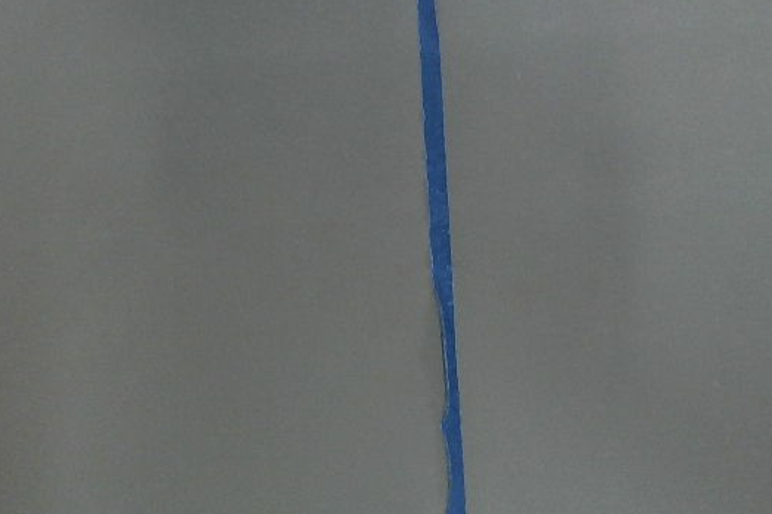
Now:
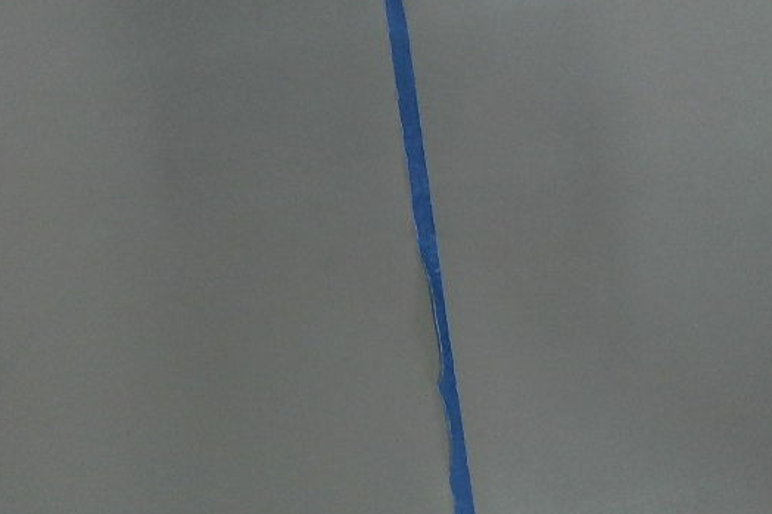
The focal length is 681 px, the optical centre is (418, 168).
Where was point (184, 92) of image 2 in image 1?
[200, 93]
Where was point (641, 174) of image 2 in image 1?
[670, 220]
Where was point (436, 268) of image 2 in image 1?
[449, 300]
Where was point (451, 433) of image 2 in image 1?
[451, 474]
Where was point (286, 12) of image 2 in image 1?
[314, 19]
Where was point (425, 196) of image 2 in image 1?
[443, 224]
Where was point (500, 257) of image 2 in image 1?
[516, 293]
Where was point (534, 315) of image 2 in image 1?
[547, 358]
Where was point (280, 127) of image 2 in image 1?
[298, 139]
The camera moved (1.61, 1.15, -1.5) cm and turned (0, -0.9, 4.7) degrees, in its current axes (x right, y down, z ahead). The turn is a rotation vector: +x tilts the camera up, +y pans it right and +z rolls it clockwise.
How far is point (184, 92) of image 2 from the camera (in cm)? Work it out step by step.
Same point in image 1: (200, 93)
Lens distortion: small
With the camera's turn undone = (200, 93) rotated by (0, 0.9, -4.7) degrees = (206, 111)
Parallax in x = 206 - 184 = 22 px
Pixels from centre = 206 - 418 = -212 px
Depth = (focal length × move right - pixels from centre × move ahead) / parallax = (681 × 1.61 - (-212) × (-1.5)) / 22 = (1096.41 - 318) / 22 = 778.41 / 22 = 35.4 cm
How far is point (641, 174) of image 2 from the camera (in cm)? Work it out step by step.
Same point in image 1: (670, 220)
Lens distortion: small
With the camera's turn undone = (670, 220) rotated by (0, 0.9, -4.7) degrees = (686, 199)
Parallax in x = 686 - 641 = 45 px
Pixels from centre = 686 - 418 = 268 px
Depth = (focal length × move right - pixels from centre × move ahead) / parallax = (681 × 1.61 - 268 × (-1.5)) / 45 = (1096.41 - (-402)) / 45 = 1498.41 / 45 = 33.3 cm
